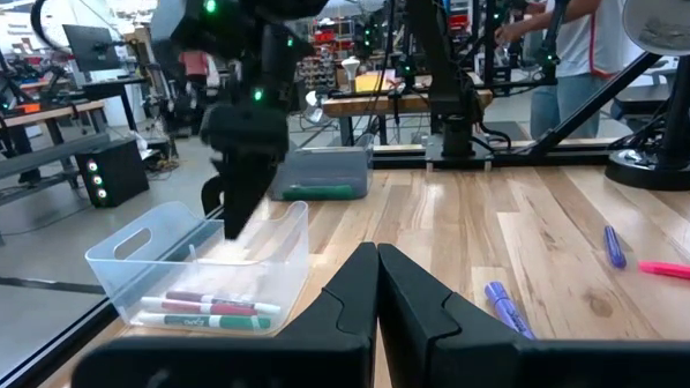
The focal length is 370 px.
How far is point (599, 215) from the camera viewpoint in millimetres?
503

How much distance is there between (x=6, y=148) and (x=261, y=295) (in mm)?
3397

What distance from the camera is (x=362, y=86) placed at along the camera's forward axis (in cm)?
195.4

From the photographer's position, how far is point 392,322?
0.275 feet

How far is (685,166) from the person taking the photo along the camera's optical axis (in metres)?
0.564

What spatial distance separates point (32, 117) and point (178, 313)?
3083 mm

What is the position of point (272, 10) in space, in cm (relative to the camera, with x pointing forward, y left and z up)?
(33.8, 6.5, 16.5)

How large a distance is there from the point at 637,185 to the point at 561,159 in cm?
14.1

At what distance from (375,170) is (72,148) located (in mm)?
3106

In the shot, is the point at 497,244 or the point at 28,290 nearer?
the point at 497,244

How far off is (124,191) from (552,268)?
3.378 m

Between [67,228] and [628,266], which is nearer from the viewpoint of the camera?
[628,266]

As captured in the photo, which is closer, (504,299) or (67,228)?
(504,299)

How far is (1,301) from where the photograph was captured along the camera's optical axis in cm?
185.6

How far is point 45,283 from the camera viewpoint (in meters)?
1.963

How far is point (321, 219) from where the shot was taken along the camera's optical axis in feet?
1.881

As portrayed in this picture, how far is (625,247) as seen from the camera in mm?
424

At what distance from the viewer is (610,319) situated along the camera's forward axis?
12.73 inches

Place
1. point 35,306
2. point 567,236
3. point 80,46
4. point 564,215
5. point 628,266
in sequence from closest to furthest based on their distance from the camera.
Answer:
point 628,266 < point 567,236 < point 564,215 < point 35,306 < point 80,46

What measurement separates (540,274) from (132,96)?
438.4cm

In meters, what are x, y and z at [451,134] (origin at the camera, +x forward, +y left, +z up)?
(0.718, -0.205, 0.114)

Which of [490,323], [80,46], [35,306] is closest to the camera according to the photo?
[490,323]

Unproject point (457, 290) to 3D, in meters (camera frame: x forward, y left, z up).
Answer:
(0.384, -0.116, -0.100)
